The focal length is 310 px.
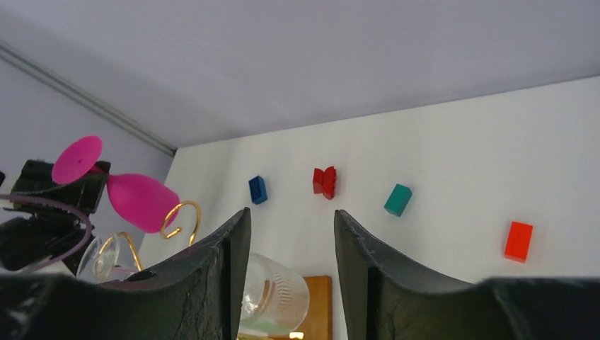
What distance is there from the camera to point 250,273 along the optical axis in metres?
0.274

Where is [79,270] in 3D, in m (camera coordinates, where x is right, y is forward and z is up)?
(-0.358, 0.490, -0.159)

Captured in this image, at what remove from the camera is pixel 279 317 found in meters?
0.284

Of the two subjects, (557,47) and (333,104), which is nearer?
(557,47)

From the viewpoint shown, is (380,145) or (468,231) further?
(380,145)

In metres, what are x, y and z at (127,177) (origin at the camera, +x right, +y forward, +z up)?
(-0.259, 0.456, -0.008)

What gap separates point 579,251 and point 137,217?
2.051 ft

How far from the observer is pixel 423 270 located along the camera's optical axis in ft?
0.257

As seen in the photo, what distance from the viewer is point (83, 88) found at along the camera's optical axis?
812 millimetres

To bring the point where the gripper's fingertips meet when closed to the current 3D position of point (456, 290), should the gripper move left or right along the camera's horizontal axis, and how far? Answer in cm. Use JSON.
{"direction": "right", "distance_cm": 2.6}

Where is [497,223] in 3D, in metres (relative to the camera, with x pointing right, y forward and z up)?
(0.301, 0.463, -0.078)

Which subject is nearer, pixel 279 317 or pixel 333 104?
pixel 279 317

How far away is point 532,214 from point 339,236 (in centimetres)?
45.5

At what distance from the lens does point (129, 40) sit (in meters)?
0.621

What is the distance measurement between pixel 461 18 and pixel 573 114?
235 mm

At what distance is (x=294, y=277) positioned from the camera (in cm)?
32.0

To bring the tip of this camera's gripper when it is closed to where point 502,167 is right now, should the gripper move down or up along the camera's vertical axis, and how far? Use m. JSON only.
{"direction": "up", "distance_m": 0.028}

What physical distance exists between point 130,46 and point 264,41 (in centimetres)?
30.3

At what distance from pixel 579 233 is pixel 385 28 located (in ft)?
1.329

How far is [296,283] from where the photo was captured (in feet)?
1.039

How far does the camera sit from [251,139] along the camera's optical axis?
0.841 meters

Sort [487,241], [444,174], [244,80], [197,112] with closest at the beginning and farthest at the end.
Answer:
[487,241] < [444,174] < [244,80] < [197,112]

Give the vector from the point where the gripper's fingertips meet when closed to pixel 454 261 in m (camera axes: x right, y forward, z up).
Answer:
(0.242, 0.320, -0.118)

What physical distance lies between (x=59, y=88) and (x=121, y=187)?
0.551 metres

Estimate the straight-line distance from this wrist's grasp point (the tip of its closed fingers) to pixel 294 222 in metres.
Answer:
0.511

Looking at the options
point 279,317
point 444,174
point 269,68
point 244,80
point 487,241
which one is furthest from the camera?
point 244,80

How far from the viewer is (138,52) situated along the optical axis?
0.648 metres
